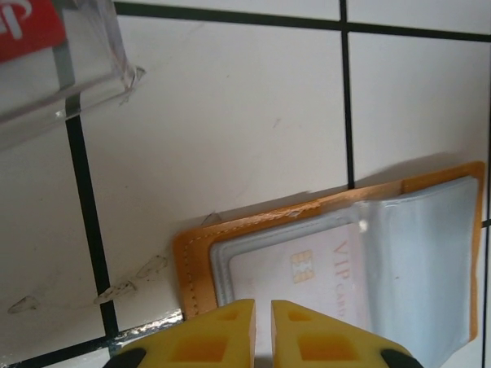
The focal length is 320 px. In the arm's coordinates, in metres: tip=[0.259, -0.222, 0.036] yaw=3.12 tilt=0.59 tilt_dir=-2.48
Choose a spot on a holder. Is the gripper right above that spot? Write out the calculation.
Holder: at (195, 281)
Where the gripper would land: (232, 287)
Error right in the image ≈ -0.013 m
Error up in the image ≈ 0.004 m
Image right, in the arm's axes = (cos(yaw), sin(yaw)) = (cos(3.12), sin(3.12)) = (-1.000, 0.022)
Image up, in the arm's axes = (-sin(yaw), cos(yaw)) = (-0.022, -1.000)
Move = error right · image right + error up · image up = -0.013 · (-1.000, 0.022) + 0.004 · (-0.022, -1.000) = (0.013, -0.004) m
Target = tip + move = (0.259, -0.222) + (0.013, -0.004) = (0.272, -0.226) m
Length of the move = √(0.013² + (-0.004)²) = 0.014 m
Lined up (within 0.02 m)? 0.014 < 0.02, so yes
